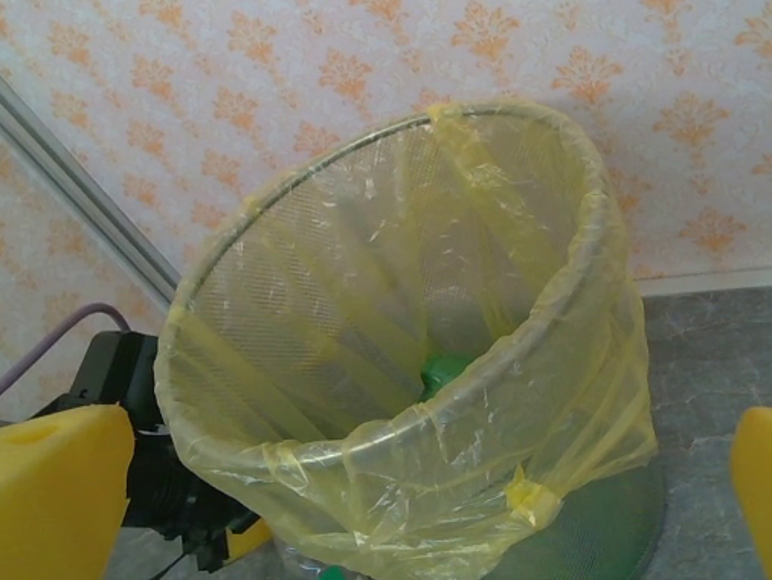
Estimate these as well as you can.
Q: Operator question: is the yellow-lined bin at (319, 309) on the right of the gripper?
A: no
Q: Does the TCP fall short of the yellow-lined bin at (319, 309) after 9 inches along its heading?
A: yes
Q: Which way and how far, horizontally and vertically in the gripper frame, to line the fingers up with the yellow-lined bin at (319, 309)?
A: left 3.3 inches, down 7.3 inches
